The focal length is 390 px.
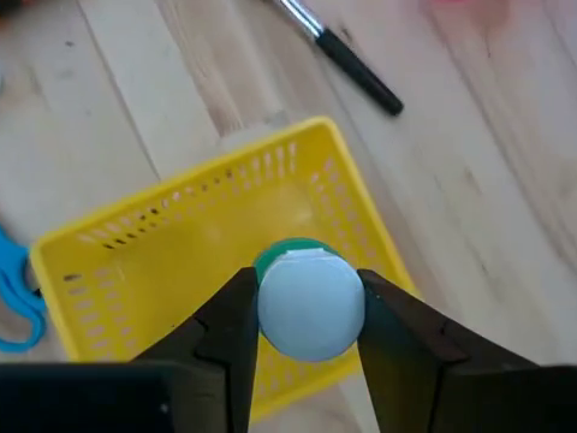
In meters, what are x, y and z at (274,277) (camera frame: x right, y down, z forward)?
(-0.004, 0.015, 0.096)

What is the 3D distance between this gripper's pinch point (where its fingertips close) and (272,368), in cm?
11.1

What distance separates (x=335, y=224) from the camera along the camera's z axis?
0.226m

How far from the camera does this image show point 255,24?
9.88 inches

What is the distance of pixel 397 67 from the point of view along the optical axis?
255 mm

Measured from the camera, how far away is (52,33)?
240 millimetres

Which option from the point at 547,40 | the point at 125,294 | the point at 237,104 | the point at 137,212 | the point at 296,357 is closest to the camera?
the point at 296,357

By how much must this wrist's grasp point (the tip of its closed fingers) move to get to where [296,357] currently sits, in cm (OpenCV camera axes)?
(-0.4, 1.5, -1.6)

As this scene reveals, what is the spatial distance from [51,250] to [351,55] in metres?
0.200

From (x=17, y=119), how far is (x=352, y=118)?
0.686 feet

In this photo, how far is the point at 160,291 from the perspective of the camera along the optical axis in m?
0.227

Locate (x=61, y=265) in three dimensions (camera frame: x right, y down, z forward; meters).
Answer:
(-0.109, 0.023, 0.182)

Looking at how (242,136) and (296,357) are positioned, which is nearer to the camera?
(296,357)

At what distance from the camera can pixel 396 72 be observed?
0.255 meters

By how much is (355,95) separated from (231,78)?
7.9 cm

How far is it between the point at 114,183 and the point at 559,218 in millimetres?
278

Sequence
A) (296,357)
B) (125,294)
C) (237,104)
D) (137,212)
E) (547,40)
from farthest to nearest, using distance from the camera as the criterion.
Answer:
(547,40) > (237,104) > (125,294) > (137,212) > (296,357)

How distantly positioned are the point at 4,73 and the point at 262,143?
18.3cm

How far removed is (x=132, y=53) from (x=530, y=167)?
0.864ft

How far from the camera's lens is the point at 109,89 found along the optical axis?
0.239 m

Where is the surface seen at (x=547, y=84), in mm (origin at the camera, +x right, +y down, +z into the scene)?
(169, -86, 261)

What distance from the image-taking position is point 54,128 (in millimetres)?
234

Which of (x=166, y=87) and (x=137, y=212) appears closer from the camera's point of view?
(x=137, y=212)

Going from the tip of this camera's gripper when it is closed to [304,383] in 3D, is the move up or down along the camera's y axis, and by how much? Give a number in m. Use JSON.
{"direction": "down", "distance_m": 0.056}

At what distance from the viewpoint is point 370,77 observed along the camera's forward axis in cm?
24.3

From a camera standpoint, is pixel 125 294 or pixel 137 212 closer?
pixel 137 212

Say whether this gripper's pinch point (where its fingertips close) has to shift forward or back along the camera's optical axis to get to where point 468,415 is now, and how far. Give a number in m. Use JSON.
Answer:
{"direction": "back", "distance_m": 0.055}
